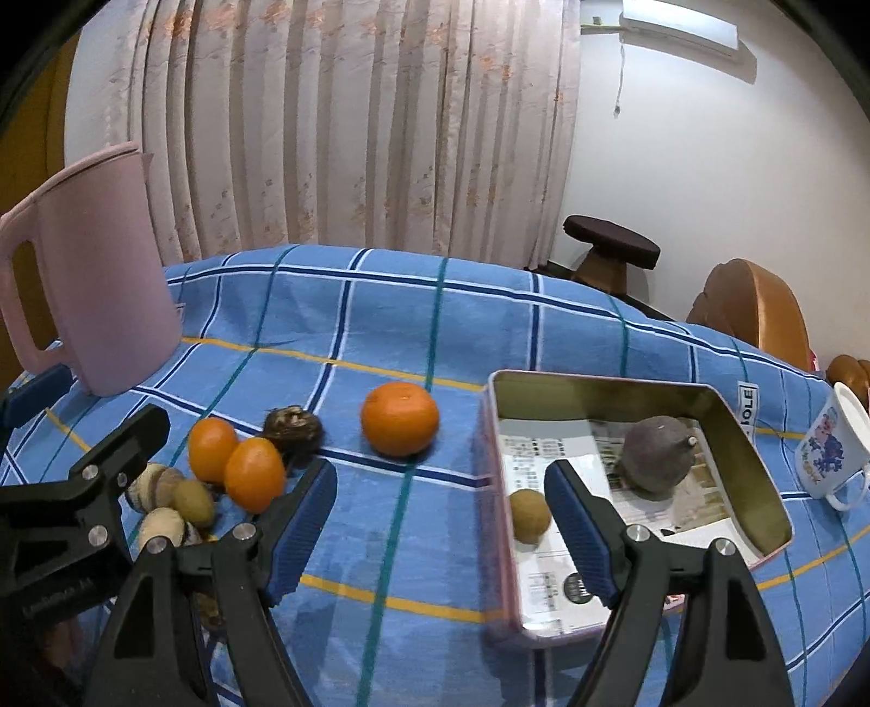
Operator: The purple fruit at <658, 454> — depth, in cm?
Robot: 16.3
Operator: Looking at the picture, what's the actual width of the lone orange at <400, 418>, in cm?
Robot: 4.7
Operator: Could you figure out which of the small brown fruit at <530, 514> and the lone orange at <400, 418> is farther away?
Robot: lone orange
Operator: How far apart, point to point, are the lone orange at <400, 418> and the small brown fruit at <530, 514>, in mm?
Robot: 87
